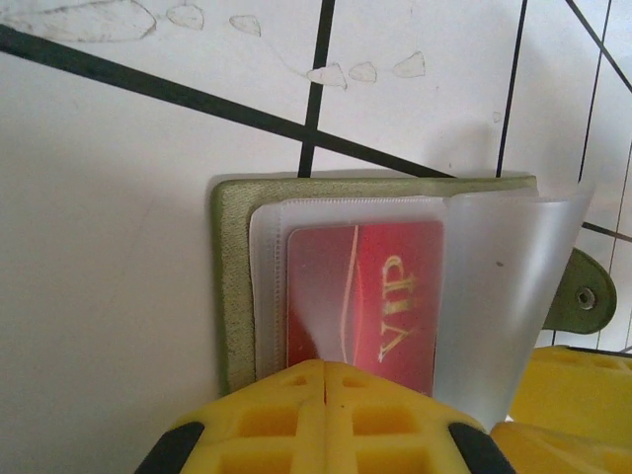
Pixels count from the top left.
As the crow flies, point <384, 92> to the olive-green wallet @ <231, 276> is 2.7 inches.
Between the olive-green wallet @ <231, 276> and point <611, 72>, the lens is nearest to the olive-green wallet @ <231, 276>.
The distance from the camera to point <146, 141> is 2.8 inches.
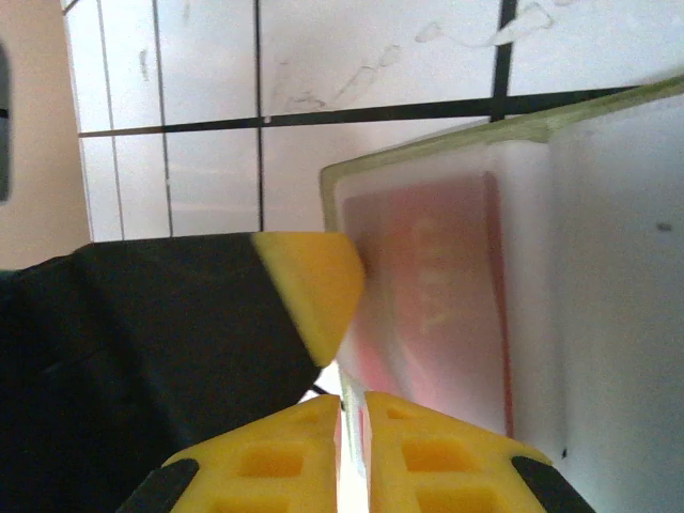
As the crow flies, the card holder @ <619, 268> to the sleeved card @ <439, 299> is 1.7 inches.
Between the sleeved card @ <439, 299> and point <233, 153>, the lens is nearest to the sleeved card @ <439, 299>.
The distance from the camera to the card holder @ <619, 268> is 3.2 inches.
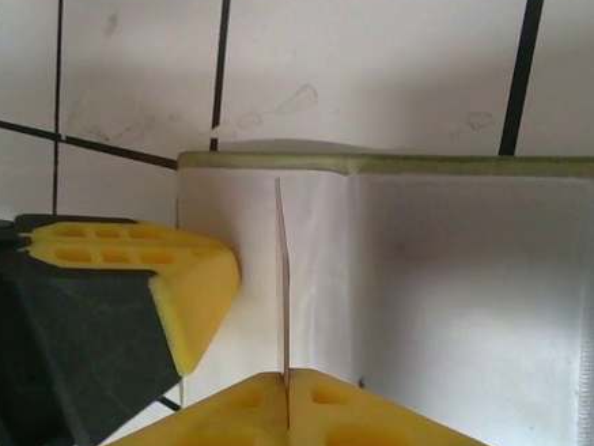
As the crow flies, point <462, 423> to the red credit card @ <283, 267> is 2.8 inches.
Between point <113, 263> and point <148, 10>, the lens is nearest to point <113, 263>.
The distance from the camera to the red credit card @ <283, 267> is 7.1 inches.
